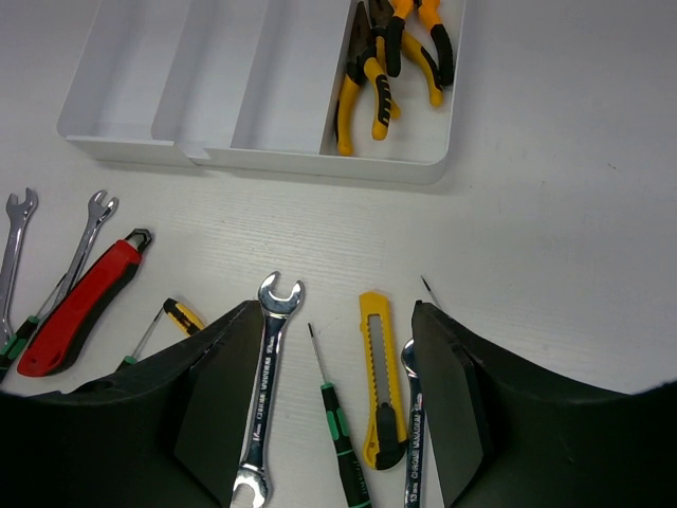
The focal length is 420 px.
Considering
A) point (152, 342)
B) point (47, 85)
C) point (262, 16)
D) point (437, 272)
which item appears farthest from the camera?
point (47, 85)

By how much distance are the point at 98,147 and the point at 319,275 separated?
0.806ft

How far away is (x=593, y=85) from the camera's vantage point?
13.47 inches

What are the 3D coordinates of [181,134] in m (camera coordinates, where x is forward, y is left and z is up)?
(0.404, 0.150, 0.114)

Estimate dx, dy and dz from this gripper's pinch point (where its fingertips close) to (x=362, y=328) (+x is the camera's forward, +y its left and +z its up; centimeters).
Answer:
(17.3, -2.1, -3.8)

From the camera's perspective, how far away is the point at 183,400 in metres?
0.078

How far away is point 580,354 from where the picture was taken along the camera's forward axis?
0.961 ft

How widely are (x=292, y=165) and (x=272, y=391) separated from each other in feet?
0.609

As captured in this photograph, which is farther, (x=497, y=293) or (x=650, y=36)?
(x=650, y=36)

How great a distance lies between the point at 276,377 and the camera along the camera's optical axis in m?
0.329

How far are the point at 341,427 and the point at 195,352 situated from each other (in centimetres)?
23.4

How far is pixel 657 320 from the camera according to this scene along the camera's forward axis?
0.948ft

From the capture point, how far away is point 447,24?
0.381 metres

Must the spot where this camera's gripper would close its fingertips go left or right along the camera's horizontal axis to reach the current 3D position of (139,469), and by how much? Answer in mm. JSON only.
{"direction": "left", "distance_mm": 30}

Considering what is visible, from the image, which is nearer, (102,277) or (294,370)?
(294,370)

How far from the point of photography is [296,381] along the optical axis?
0.326 meters

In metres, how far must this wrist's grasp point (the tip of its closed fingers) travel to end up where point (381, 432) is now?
0.184

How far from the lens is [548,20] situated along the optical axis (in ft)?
1.199

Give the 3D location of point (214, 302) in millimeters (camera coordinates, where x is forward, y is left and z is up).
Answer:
(357, 103, -43)

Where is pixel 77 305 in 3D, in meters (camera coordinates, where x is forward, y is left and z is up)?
(0.360, 0.224, -0.046)

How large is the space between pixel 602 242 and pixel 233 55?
1.231 ft

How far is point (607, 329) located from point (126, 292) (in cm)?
39.2

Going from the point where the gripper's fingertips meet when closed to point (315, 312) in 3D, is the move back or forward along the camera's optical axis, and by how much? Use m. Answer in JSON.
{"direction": "forward", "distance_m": 0.188}

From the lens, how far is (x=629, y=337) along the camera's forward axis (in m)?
0.289

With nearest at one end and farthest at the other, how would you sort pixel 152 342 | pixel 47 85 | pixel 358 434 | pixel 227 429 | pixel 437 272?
1. pixel 227 429
2. pixel 358 434
3. pixel 437 272
4. pixel 152 342
5. pixel 47 85

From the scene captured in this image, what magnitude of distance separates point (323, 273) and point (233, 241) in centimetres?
8.8

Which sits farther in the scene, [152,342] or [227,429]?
[152,342]
